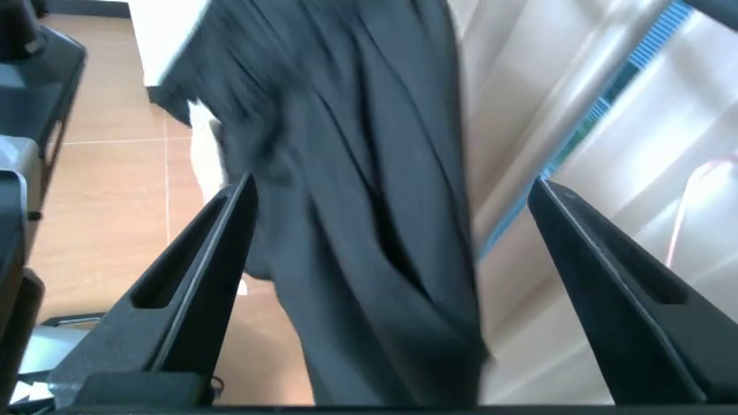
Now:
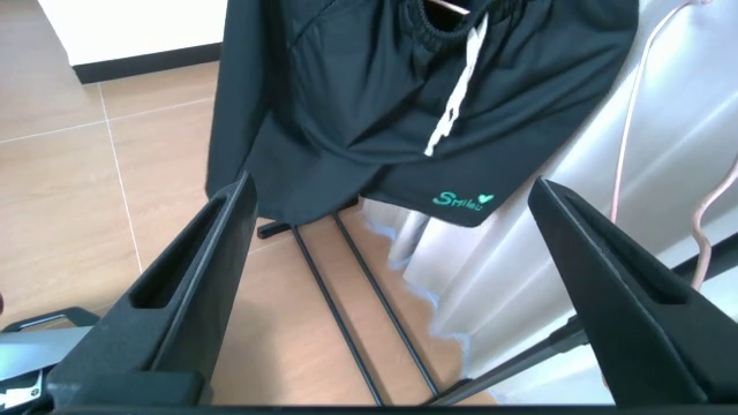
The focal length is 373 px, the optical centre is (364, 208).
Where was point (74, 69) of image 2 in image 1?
[147, 89]
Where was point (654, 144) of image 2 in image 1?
[688, 268]
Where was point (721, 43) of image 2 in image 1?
out of view
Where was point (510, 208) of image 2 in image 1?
[537, 294]
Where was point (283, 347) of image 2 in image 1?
[289, 388]
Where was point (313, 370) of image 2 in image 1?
out of view
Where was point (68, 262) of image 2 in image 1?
[106, 265]
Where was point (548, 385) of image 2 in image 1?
out of view
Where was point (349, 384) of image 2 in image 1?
out of view
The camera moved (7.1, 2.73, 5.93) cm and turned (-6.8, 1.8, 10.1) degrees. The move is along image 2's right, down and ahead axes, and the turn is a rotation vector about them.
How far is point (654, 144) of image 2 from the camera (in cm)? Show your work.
Match in image 1: (688, 268)
Lens distortion: too large to triangulate
Depth ≈ 49.3 cm
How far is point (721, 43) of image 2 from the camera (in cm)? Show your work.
Match in image 1: out of view, so can't triangulate
Depth ≈ 39.6 cm
